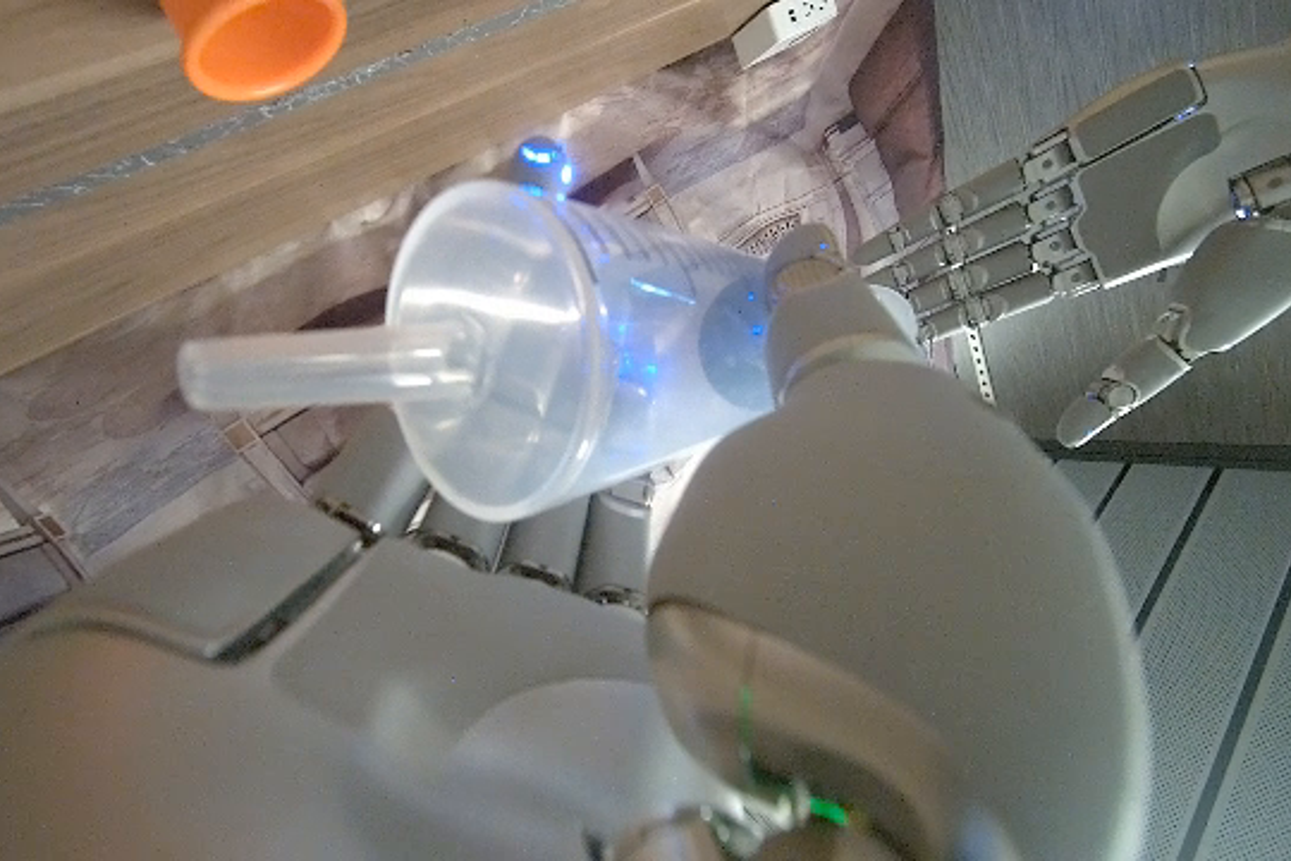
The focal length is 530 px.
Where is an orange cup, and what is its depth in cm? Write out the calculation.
Pixel: (261, 44)
Edge pixels: (182, 50), (335, 50)
Span in pixels = 335 - 182 = 153 px
Actual span: about 5.7 cm
Depth = focal length * actual span / span in pixels = 530 * 5.7 / 153 = 19.7 cm
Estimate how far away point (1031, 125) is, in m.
1.609
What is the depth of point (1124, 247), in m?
0.291
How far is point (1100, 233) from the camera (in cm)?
29.4
